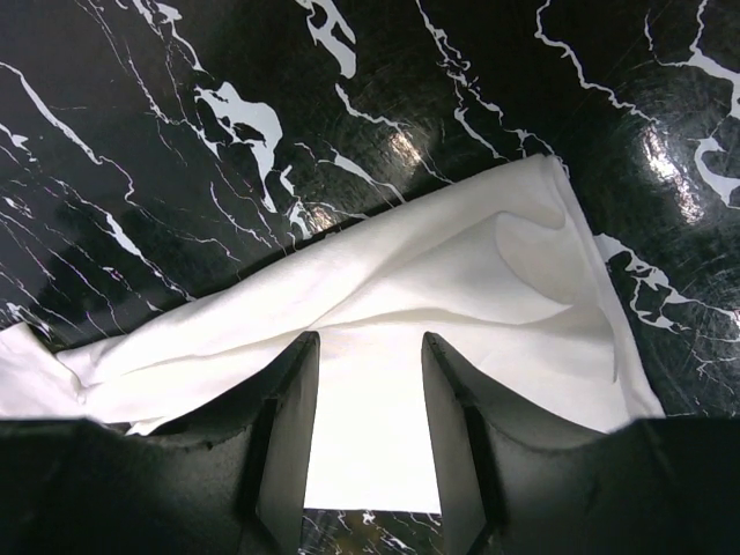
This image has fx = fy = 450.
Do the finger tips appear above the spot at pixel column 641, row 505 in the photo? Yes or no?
yes
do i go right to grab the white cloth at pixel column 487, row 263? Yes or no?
yes
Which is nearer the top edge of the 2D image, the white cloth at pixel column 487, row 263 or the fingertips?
the white cloth at pixel column 487, row 263
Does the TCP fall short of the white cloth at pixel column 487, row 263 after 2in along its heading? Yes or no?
no
